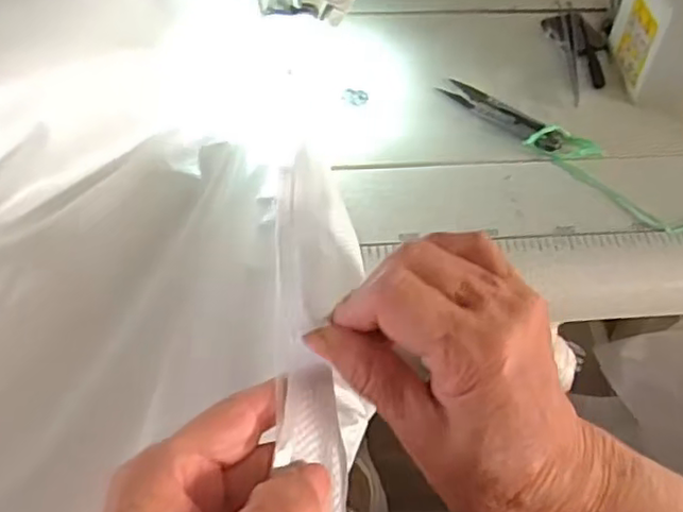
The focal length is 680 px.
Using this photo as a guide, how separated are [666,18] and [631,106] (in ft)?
0.212

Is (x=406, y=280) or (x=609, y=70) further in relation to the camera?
(x=609, y=70)

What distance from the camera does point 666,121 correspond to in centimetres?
46.6

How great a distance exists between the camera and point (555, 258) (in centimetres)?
40.2

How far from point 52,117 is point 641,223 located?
347mm

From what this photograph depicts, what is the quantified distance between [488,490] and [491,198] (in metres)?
0.231

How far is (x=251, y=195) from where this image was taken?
385 millimetres

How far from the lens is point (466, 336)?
0.720ft

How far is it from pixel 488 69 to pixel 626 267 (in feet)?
0.632

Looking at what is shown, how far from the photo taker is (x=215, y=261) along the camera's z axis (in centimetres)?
35.2

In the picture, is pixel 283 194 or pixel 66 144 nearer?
pixel 283 194

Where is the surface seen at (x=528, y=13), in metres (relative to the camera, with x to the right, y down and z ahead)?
(0.152, -0.197, 0.542)

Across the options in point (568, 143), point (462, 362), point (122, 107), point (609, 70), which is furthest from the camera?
point (609, 70)

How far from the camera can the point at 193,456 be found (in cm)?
22.4

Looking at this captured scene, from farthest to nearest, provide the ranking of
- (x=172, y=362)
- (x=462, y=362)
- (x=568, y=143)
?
(x=568, y=143) > (x=172, y=362) > (x=462, y=362)

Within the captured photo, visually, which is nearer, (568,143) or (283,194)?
(283,194)

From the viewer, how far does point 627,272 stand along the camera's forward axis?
0.398 m

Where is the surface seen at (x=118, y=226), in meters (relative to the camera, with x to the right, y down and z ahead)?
(-0.115, -0.015, 0.363)

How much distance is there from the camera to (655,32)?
17.51 inches

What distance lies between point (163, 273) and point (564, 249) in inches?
9.13

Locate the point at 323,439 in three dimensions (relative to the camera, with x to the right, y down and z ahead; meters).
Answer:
(-0.006, 0.067, 0.249)

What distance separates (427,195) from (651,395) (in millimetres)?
577

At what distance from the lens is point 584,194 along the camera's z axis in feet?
1.407
